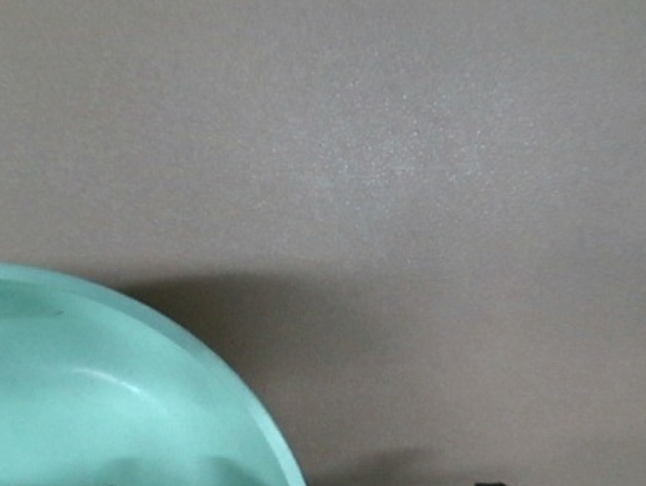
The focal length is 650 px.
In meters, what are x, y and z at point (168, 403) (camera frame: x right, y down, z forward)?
(-0.040, 0.041, 0.165)

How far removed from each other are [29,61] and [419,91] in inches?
4.00

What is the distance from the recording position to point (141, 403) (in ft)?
0.55

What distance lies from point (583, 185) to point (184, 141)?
109 millimetres

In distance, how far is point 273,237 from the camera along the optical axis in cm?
17.3

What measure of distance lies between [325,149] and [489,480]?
0.334 ft

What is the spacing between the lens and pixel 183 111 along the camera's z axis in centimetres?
17.1

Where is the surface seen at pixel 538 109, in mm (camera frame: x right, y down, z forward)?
(59, -37, 178)

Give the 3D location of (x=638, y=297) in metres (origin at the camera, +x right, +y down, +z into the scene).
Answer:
(0.089, 0.015, 0.180)

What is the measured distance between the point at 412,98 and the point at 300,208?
42mm

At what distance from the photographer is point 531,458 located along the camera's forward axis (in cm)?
17.8

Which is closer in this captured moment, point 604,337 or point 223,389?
point 223,389

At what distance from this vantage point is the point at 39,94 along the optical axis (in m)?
0.17

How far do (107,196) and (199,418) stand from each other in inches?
2.43

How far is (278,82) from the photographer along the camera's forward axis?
0.17 metres

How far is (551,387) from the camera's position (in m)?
0.18

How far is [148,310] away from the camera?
137 millimetres

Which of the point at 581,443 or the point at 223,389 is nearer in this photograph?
the point at 223,389

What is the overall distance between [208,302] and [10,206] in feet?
0.18

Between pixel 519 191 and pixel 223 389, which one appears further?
pixel 519 191

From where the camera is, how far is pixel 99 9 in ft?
0.56
